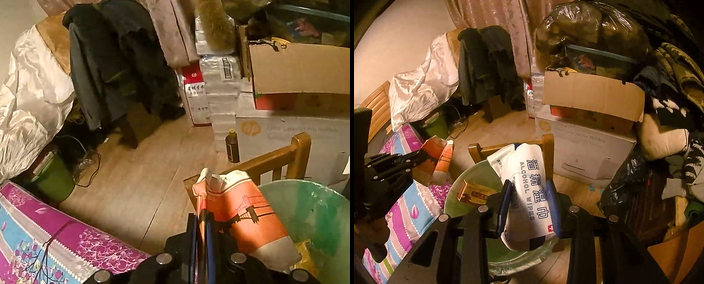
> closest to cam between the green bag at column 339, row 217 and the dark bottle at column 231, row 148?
the green bag
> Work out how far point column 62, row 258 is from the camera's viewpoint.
29.2cm
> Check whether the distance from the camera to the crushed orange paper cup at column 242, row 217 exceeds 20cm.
no
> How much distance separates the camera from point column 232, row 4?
41.1cm
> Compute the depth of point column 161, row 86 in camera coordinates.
124.2cm
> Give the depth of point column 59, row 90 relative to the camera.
111.6cm
